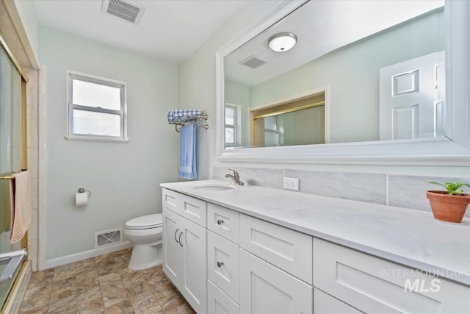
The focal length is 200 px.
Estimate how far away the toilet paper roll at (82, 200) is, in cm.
208.0
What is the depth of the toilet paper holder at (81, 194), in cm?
214.5
